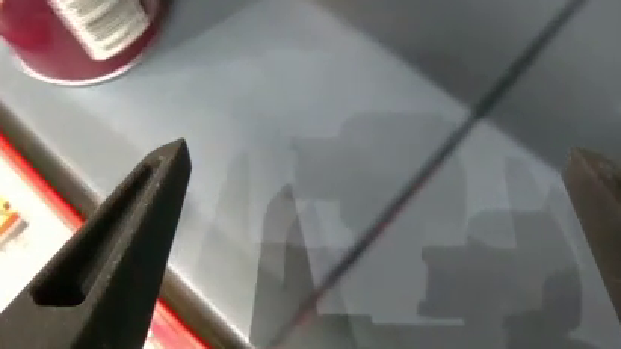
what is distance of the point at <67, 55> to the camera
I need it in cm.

Close to 19.8 centimeters.

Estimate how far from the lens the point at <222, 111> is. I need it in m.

The camera is 0.211 meters from the point at <222, 111>.

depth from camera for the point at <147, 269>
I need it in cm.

Around 10.0 centimeters.

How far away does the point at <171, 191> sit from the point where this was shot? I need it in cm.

Roughly 11.3 centimeters from the viewpoint.

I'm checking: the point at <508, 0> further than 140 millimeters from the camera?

yes

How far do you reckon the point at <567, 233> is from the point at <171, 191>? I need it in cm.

Straight line: 14.7 centimeters.

